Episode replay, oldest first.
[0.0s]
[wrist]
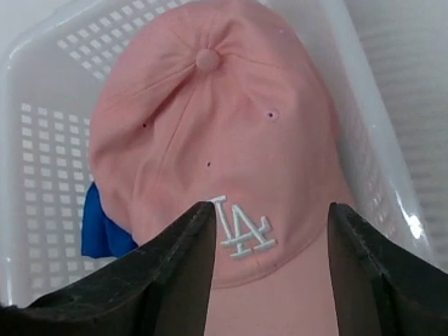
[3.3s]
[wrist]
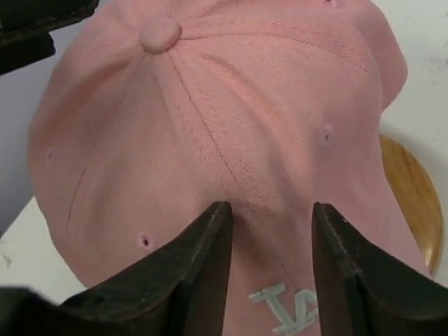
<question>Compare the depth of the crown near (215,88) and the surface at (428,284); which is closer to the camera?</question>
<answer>surface at (428,284)</answer>
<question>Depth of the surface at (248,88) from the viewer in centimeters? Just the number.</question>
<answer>15</answer>
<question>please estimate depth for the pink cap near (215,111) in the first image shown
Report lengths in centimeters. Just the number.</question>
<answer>30</answer>
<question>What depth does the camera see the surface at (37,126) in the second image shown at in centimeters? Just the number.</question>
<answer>19</answer>
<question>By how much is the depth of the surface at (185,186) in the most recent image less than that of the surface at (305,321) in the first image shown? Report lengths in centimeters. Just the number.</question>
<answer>13</answer>
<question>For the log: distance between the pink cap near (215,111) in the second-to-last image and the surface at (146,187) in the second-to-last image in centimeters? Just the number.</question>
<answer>7</answer>
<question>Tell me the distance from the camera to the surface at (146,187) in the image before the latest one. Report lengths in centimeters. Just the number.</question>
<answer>32</answer>
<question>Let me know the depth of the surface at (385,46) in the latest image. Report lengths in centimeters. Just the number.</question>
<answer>18</answer>
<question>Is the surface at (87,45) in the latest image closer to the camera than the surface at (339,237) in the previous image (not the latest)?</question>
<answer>No.</answer>
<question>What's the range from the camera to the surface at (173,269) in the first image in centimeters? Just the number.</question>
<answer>10</answer>
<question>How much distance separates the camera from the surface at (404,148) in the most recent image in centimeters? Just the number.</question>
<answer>33</answer>
